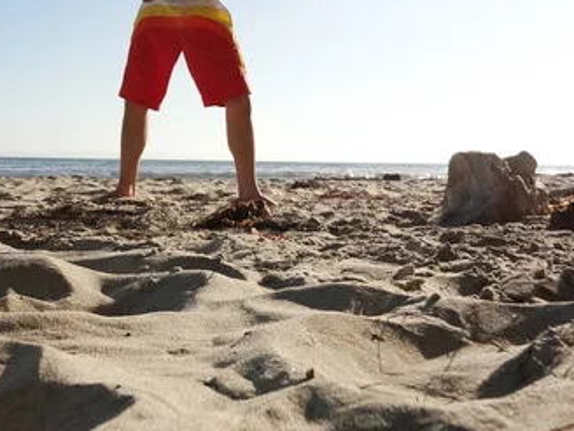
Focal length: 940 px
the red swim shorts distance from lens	4.3m.
